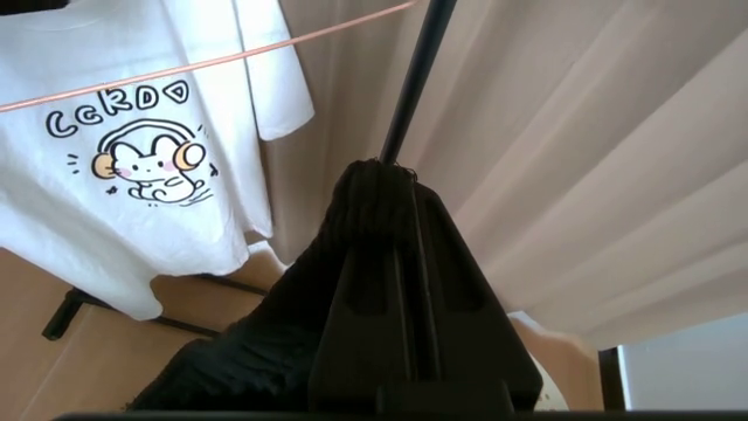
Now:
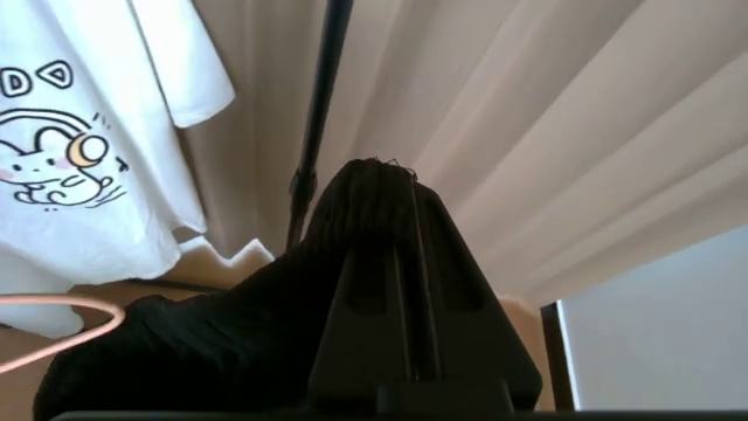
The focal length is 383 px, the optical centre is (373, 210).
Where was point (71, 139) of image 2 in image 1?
[179, 146]
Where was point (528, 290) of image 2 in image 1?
[585, 332]
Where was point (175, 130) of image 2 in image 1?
[259, 142]
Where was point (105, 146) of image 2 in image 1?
[203, 153]
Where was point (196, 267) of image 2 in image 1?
[258, 270]
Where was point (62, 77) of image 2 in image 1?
[181, 94]
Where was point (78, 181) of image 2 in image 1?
[178, 182]
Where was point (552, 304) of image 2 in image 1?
[612, 349]
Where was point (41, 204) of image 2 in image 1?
[146, 199]
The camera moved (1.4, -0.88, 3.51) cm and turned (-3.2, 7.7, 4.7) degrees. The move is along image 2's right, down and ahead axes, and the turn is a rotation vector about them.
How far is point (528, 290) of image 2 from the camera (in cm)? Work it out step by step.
Match in image 1: (585, 332)
Lens distortion: small
Corrected for the turn = (585, 332) rotated by (3.2, -7.7, -4.7) degrees = (527, 288)
Parallax in y = 288 − 290 = -2 px, too small to triangulate
Depth by eye ≈ 135.0 cm
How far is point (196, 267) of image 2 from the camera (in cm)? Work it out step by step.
Match in image 1: (258, 270)
Lens distortion: small
Corrected for the turn = (258, 270) rotated by (3.2, -7.7, -4.7) degrees = (205, 262)
Parallax in x = 205 − 196 = 9 px, too small to triangulate
Depth by eye ≈ 117.7 cm
